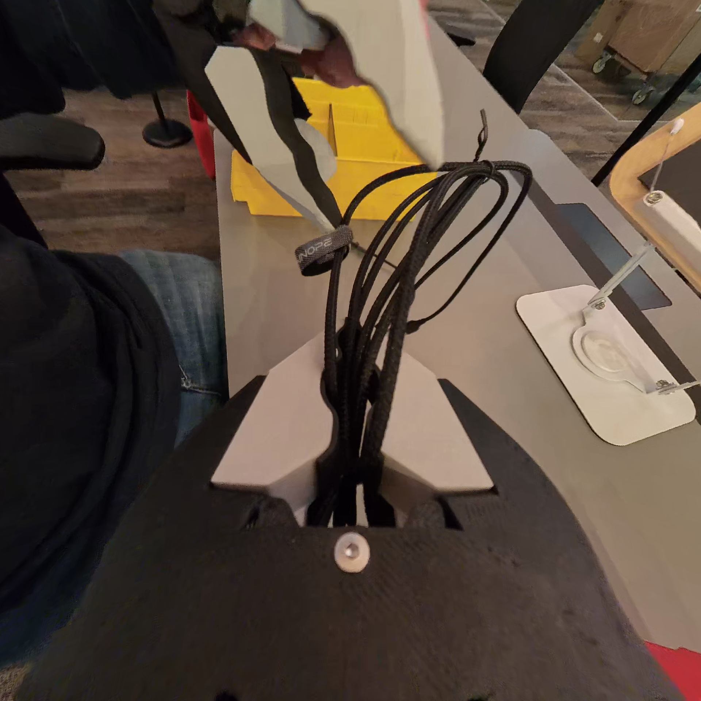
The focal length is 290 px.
<question>Would you say the spot at pixel <595, 693> lies more than 4 inches from where the camera is?</question>
<answer>no</answer>
<question>Give me the range from the camera to the spot at pixel <500, 131>. [inches]</question>
<answer>approximately 27.3 inches</answer>
<question>What's the depth to the spot at pixel <570, 259>? [inches]</question>
<answer>approximately 19.9 inches</answer>
<question>What's the range from the camera to the spot at pixel <202, 73>? [inches]</question>
<answer>approximately 5.2 inches</answer>
<question>the camera and the spot at pixel <395, 322> less than 9.5 inches apart?</question>
<answer>yes</answer>
